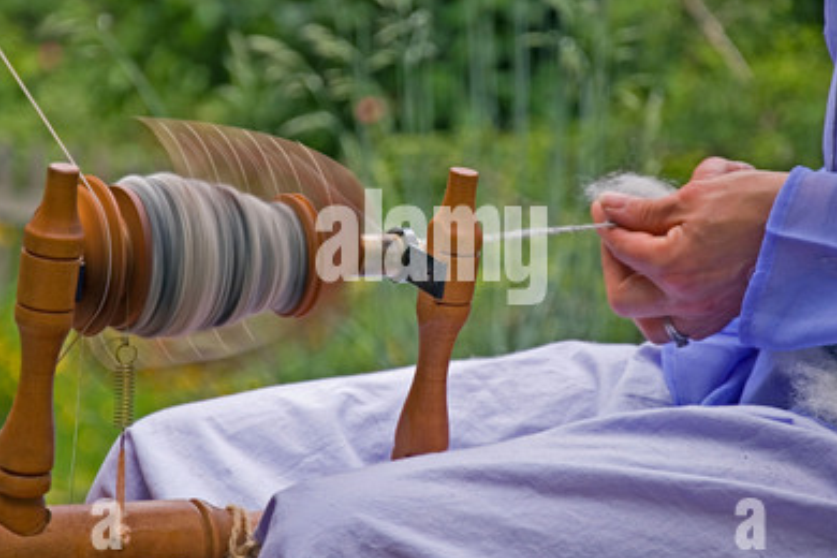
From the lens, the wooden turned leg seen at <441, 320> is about 1.26m away.
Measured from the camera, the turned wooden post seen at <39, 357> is 1.12m away.
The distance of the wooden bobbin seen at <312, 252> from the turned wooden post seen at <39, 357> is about 0.17m.
